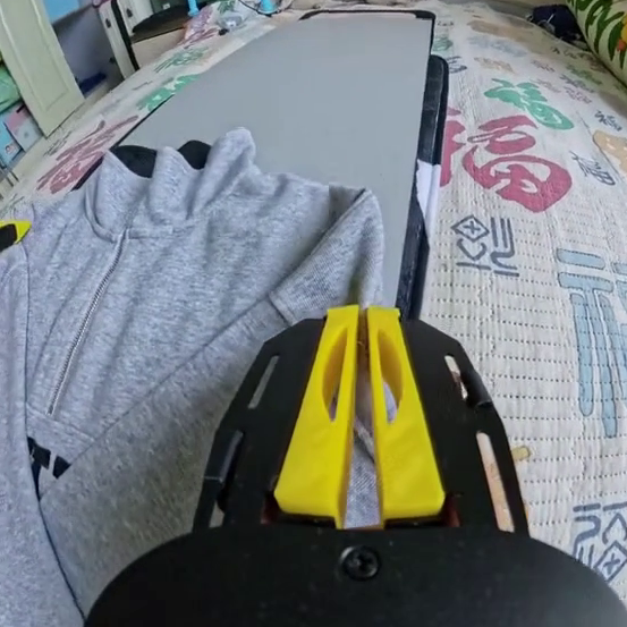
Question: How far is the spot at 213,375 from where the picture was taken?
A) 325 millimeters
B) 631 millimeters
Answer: A) 325 millimeters

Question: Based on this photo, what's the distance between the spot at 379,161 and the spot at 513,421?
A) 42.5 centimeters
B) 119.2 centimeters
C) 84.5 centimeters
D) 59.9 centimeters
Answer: A) 42.5 centimeters

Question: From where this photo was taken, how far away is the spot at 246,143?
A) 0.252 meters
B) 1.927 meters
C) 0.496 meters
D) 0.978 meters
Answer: C) 0.496 meters

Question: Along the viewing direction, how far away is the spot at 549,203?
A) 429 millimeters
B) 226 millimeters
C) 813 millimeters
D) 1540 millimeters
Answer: A) 429 millimeters

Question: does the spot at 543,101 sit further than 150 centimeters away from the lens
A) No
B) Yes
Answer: A) No

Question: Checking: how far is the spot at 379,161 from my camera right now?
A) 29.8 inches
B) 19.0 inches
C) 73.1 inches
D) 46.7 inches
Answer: B) 19.0 inches

